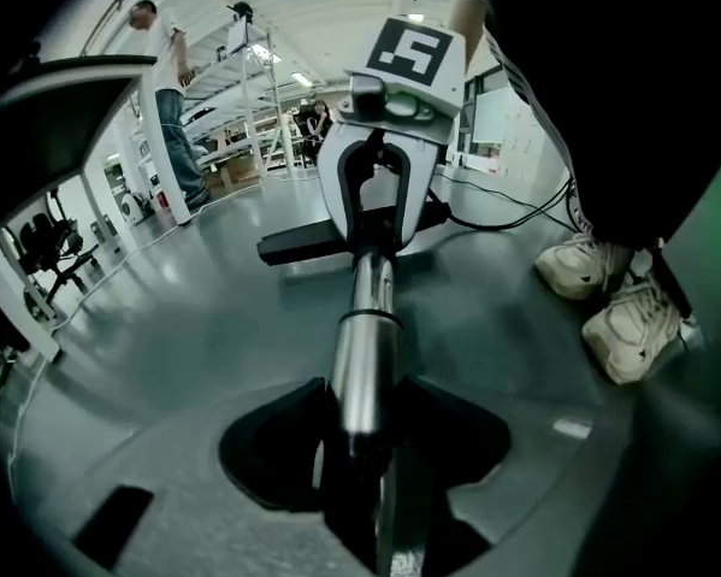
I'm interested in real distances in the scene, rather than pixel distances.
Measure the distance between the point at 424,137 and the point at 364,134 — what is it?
5.6 cm

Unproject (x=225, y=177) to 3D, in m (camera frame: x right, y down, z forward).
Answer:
(-1.308, -1.090, 1.370)

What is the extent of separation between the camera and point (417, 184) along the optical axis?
0.14m

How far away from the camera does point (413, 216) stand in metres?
0.15

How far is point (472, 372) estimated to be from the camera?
5.20 inches

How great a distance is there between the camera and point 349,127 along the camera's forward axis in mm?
142

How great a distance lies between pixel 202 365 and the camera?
0.472ft

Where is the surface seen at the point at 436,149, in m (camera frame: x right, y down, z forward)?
(0.068, -0.125, 0.134)

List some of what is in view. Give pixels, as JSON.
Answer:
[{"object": "vacuum wand", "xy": [364, 334]}]

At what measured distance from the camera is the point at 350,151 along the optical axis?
14.9 centimetres

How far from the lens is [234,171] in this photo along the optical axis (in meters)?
1.34

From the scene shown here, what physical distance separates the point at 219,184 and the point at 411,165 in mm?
2215

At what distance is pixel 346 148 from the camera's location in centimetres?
14.8
